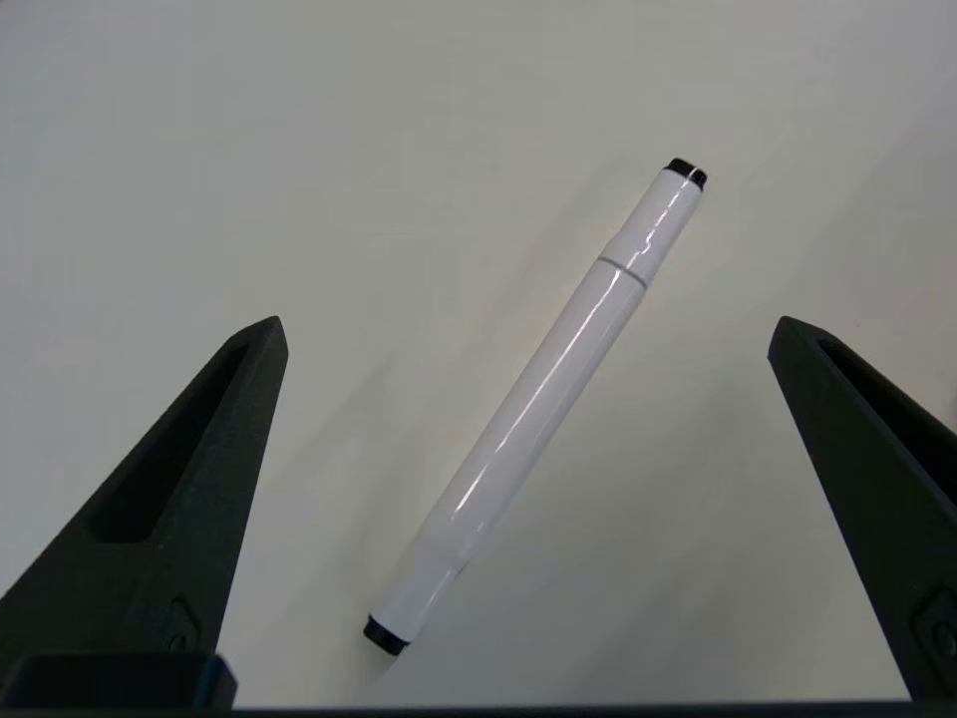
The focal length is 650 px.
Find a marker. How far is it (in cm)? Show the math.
Pixel: (600, 307)
Opposite edges: (379, 645), (693, 167)
Size in the image = sqrt((693 - 379)^2 + (645 - 167)^2) = 572 px
Real size ≈ 15.4 cm
Depth = focal length * real size / size in the image = 650 * 15.4 / 572 = 17.5 cm
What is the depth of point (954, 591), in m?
0.074
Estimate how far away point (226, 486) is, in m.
0.092
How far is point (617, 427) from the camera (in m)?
0.182
